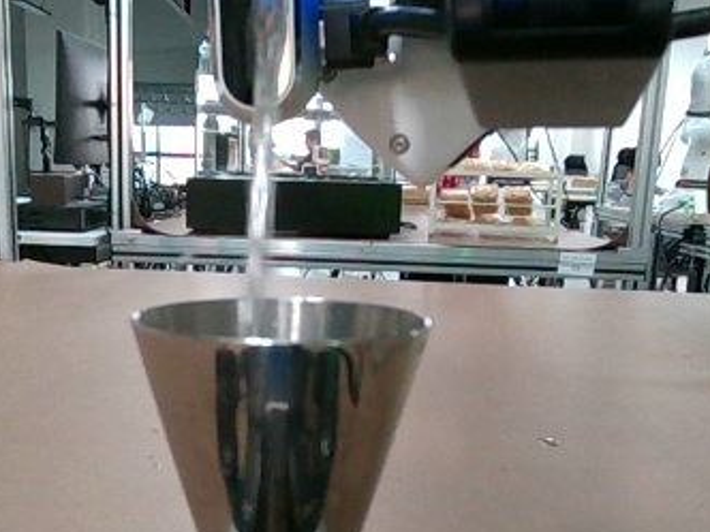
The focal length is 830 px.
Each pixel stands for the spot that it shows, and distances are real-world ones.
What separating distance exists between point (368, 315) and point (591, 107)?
9.0 centimetres

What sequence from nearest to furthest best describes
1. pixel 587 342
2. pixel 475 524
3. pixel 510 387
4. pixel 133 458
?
pixel 475 524 → pixel 133 458 → pixel 510 387 → pixel 587 342

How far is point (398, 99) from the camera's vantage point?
0.258m

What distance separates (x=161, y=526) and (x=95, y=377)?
0.938 feet

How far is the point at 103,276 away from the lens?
1177mm

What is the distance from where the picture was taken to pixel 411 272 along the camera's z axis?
184.3cm

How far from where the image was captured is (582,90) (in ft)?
0.622

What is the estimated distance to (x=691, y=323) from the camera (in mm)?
999

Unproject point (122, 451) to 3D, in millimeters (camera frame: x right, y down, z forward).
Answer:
(-139, 111, 485)

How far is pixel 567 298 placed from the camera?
3.784 feet

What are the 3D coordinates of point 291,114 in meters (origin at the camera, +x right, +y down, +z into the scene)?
(-0.017, -0.041, 0.229)

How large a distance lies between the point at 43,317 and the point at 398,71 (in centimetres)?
71.0

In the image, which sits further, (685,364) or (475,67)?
(685,364)

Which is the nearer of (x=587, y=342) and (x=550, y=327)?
(x=587, y=342)

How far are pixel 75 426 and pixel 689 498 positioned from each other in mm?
375

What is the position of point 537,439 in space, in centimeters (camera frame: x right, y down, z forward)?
(12.1, 11.5, 54.4)

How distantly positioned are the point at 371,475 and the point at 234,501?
2.0 cm

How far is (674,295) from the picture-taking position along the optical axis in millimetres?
1220

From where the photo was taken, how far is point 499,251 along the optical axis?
1.848m

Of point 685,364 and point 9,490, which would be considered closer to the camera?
point 9,490

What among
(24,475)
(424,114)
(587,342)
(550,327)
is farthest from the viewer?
(550,327)

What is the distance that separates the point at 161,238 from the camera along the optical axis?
1764 mm

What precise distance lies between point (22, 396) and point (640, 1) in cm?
53.0
